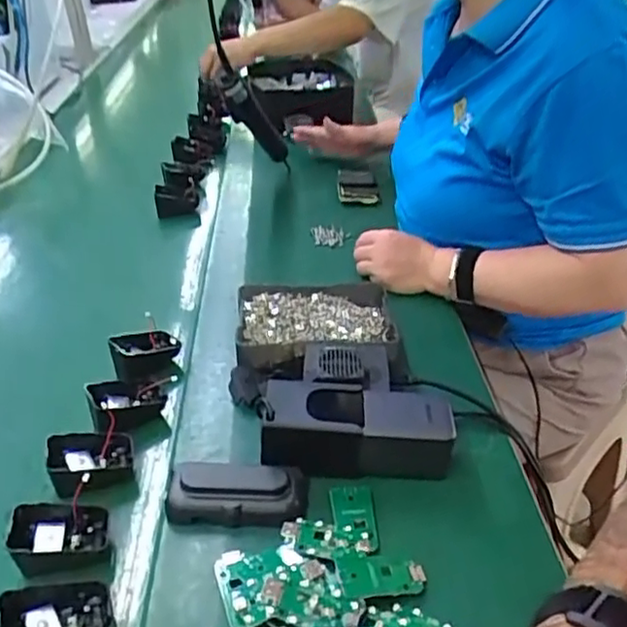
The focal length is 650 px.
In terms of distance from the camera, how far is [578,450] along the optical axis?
35.62 inches

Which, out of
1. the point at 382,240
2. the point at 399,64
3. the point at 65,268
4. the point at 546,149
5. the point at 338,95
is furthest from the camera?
the point at 399,64

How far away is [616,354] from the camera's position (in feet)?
2.75

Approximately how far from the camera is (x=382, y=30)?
1.52 metres

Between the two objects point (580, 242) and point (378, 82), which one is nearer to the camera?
point (580, 242)

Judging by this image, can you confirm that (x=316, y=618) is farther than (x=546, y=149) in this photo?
No

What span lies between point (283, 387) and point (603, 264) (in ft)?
1.16

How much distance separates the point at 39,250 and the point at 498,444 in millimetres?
750

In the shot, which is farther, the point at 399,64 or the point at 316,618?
the point at 399,64

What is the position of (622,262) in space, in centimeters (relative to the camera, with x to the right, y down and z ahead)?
(31.0, -5.1, 65.6)

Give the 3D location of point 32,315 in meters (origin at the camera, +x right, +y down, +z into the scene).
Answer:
(-0.460, 0.004, 1.070)

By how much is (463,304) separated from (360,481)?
1.010 feet

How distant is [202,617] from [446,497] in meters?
0.22

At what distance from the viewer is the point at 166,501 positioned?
1.686 feet

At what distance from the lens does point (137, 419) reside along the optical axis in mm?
592

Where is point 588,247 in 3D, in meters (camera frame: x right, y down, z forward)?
(0.275, -0.066, 0.652)

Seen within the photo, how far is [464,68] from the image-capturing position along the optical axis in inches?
29.00

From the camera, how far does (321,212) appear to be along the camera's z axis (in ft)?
3.44

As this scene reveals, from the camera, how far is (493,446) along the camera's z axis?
582mm

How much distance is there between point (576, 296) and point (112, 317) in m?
0.74

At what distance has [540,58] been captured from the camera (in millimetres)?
648

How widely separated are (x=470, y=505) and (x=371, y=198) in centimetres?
59.9

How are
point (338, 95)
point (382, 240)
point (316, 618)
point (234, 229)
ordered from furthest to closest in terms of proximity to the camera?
1. point (338, 95)
2. point (234, 229)
3. point (382, 240)
4. point (316, 618)
